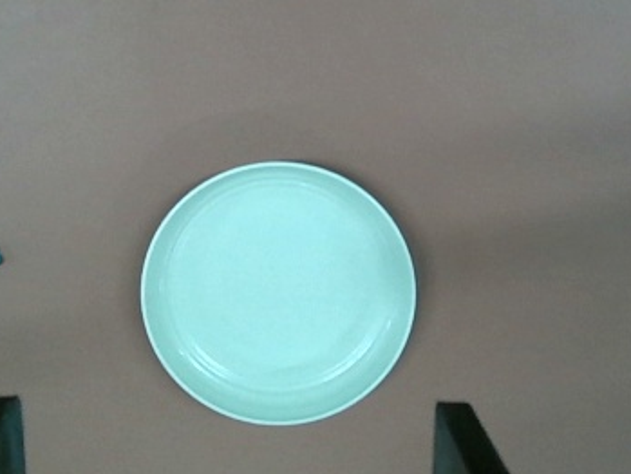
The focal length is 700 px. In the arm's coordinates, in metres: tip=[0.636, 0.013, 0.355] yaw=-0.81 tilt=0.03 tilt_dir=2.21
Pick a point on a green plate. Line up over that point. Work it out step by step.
Green plate: at (279, 293)
Going straight down, the gripper lands at: (273, 190)
Offset right in the picture ≈ 0.003 m
Offset up in the picture ≈ -0.080 m
Picture right, in the arm's axes = (cos(yaw), sin(yaw)) = (cos(-0.81), sin(-0.81)) = (0.689, -0.724)
Picture up, in the arm's axes = (-sin(yaw), cos(yaw)) = (0.724, 0.689)
Move = offset right * picture right + offset up * picture up = 0.003 * (0.689, -0.724) + (-0.080) * (0.724, 0.689) = (-0.056, -0.057) m
Goal = tip + move = (0.636, 0.013) + (-0.056, -0.057) = (0.580, -0.044) m
Distance to move = sqrt((-0.056)^2 + (-0.057)^2) = 0.080 m
Lined up before the move (within 0.02 m)? 0.080 >= 0.02, so no
